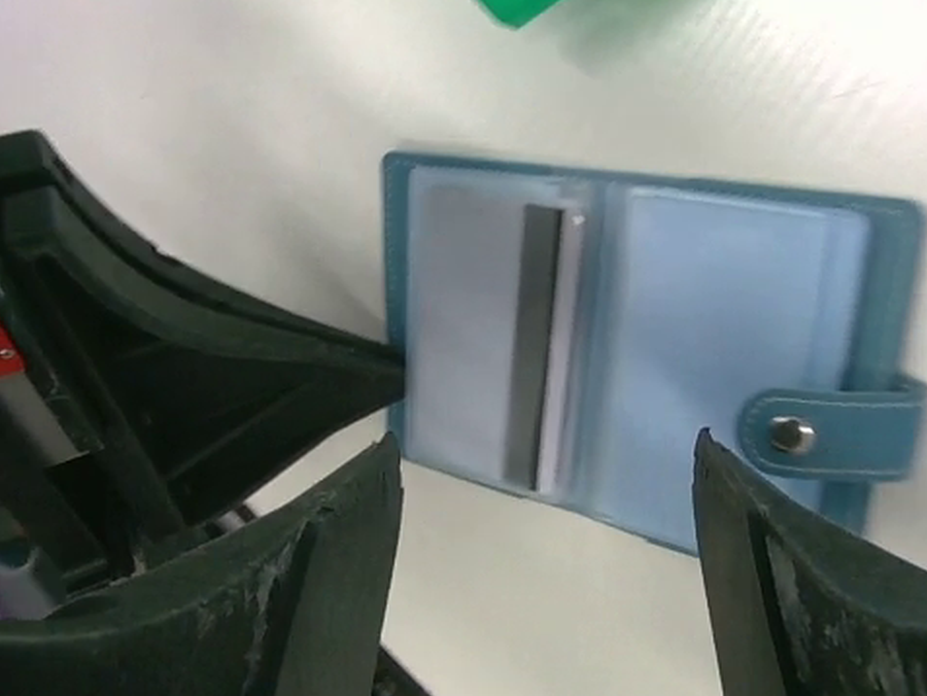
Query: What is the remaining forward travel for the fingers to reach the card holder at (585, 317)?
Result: About 2.9 inches, forward only.
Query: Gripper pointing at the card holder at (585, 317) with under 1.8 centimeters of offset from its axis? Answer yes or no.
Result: no
